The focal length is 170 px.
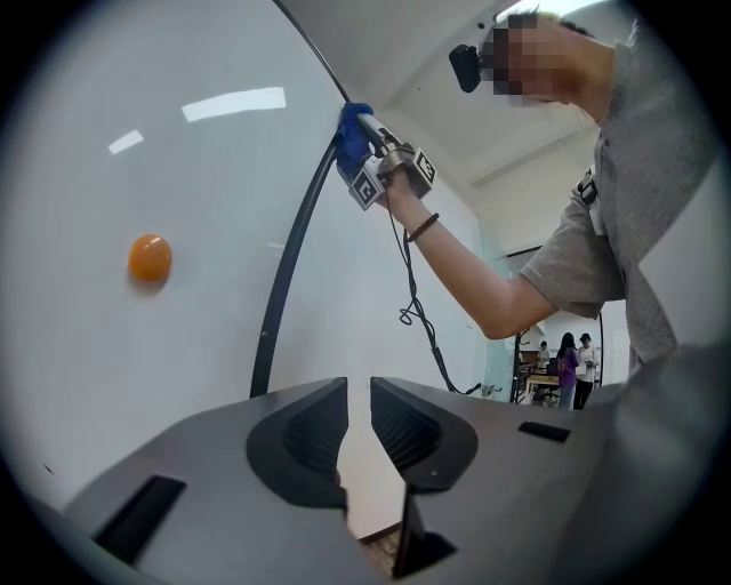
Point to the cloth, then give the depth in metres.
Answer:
(352, 136), 0.251 metres

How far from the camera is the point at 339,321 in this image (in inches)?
23.11

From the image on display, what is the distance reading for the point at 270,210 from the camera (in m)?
0.514

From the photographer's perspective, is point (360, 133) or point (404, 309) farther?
point (404, 309)

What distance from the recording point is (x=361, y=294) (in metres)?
0.649

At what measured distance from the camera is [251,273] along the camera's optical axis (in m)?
0.466

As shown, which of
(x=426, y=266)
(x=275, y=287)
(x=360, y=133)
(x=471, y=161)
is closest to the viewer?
(x=275, y=287)

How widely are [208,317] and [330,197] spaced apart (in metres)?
0.610

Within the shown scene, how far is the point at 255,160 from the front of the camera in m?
0.495

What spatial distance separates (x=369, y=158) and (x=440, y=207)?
106.8 cm

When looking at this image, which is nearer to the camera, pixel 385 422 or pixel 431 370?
pixel 385 422

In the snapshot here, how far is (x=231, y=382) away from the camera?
0.387 m

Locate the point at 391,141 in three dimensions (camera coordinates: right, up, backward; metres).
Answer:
(0.048, 0.278, -0.252)

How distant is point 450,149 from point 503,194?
89.6cm

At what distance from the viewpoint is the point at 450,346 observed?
0.896 m

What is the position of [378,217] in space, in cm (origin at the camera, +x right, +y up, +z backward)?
(6.4, 35.4, -76.1)

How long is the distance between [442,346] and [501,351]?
3.369 ft

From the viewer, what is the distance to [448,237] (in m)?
0.276
